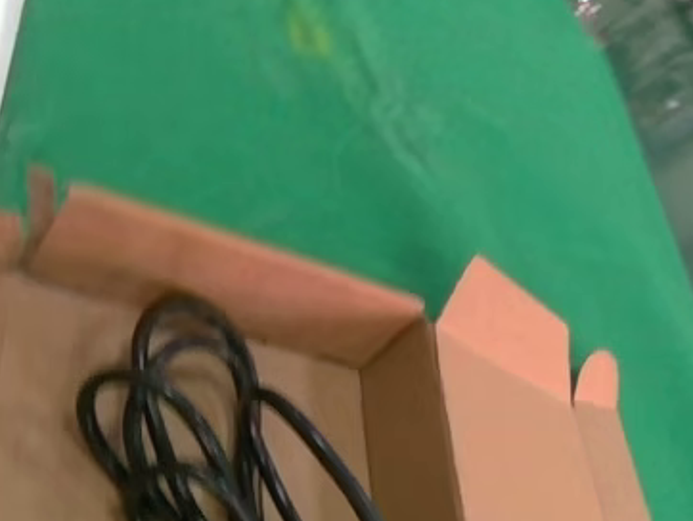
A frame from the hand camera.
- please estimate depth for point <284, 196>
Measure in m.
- About 0.415 m.
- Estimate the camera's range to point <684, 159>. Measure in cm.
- The camera is 317.7 cm from point <684, 159>.
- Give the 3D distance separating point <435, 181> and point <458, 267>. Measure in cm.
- approx 6.8 cm
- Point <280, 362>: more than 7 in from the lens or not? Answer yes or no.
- Yes.
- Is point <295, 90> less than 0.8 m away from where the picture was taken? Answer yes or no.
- Yes.
